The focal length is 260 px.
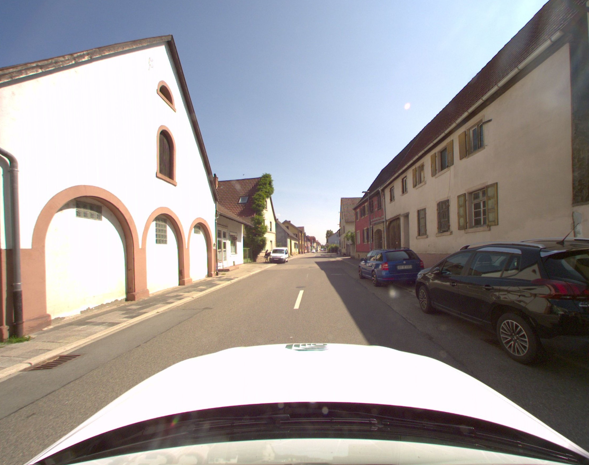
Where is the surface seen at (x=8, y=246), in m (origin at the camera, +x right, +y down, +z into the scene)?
(-5.22, 0.27, 4.84)

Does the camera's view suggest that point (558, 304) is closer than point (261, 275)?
Yes

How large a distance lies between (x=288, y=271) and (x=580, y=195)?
1360 centimetres

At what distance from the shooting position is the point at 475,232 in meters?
9.30

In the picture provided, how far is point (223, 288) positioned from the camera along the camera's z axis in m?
10.5

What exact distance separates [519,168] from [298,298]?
7480mm

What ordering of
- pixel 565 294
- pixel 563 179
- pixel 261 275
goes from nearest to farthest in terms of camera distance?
pixel 565 294, pixel 563 179, pixel 261 275

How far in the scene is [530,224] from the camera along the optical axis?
6.98 meters

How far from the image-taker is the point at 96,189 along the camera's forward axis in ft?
22.6

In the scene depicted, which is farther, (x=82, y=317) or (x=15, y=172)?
(x=82, y=317)

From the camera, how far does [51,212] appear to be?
224 inches

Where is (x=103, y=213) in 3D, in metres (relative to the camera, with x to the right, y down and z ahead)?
(-5.38, -0.50, 7.43)

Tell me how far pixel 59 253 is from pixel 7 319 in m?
1.67

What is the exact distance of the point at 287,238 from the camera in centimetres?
5058

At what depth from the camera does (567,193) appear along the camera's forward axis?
19.6ft

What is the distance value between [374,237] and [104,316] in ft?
66.3

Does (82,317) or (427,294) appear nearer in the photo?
(427,294)

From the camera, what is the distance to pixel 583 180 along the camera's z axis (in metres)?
5.92

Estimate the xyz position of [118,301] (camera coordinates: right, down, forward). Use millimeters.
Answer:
(-5276, 2066, 7770)

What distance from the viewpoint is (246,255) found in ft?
98.8

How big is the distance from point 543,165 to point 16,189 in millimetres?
11857

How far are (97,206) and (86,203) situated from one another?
0.39m

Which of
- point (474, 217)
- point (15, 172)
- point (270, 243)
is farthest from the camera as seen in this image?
point (270, 243)
